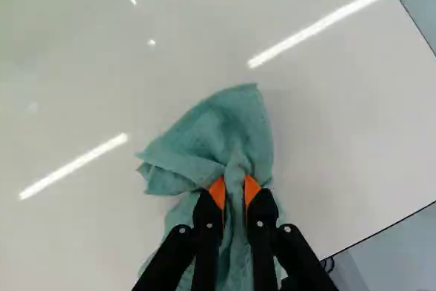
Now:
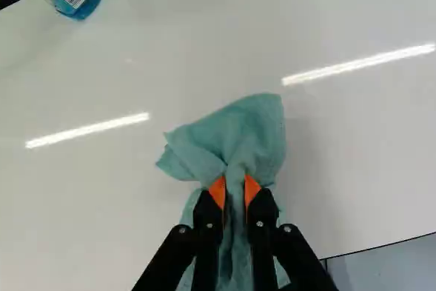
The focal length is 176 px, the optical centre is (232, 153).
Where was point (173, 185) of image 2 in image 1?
[64, 258]
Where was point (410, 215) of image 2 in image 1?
[321, 230]
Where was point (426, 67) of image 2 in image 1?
[305, 47]
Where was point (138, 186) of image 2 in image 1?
[34, 266]
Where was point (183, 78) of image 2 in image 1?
[42, 136]
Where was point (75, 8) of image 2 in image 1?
out of view
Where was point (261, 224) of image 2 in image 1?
on the gripper
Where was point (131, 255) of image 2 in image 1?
out of view
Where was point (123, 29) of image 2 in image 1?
out of view
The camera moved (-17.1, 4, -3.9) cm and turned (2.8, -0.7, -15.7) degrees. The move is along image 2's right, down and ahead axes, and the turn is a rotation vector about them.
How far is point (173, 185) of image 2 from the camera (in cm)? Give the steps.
Same point in image 1: (64, 258)
Lens distortion: too large to triangulate
Estimated depth ~ 27.3 cm
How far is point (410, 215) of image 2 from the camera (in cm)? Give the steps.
Same point in image 1: (321, 230)
Lens distortion: too large to triangulate
Estimated depth ~ 23.9 cm
